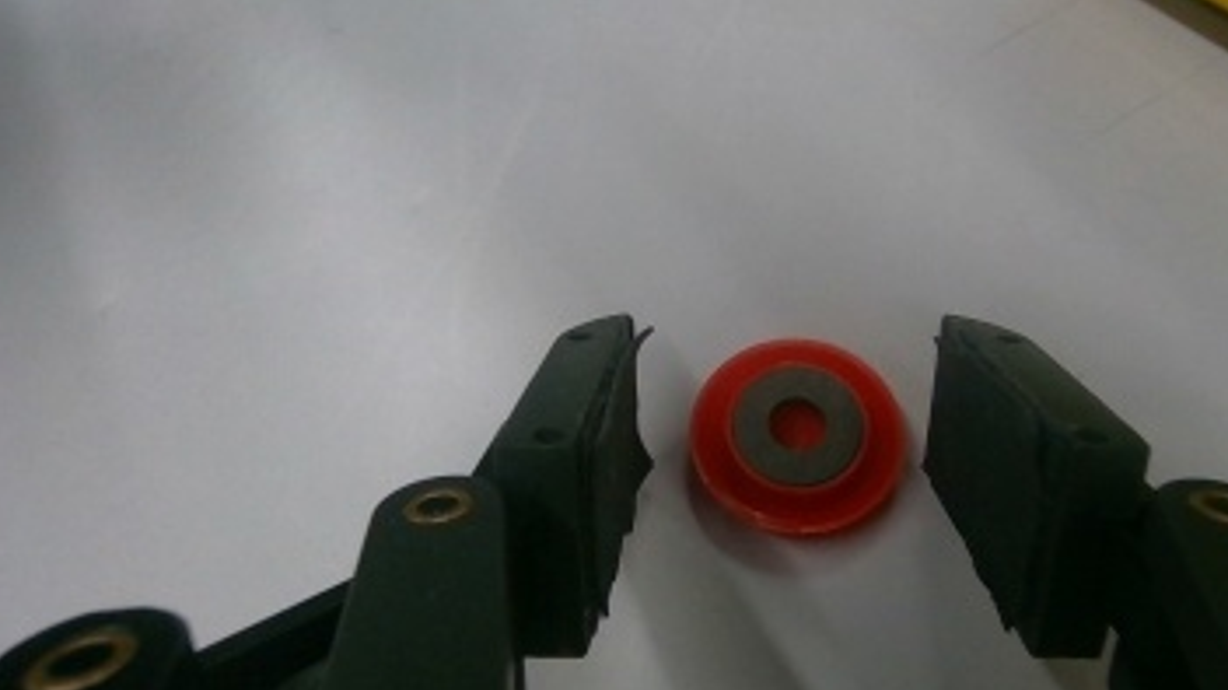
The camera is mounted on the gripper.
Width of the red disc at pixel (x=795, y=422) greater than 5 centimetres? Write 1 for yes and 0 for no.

0

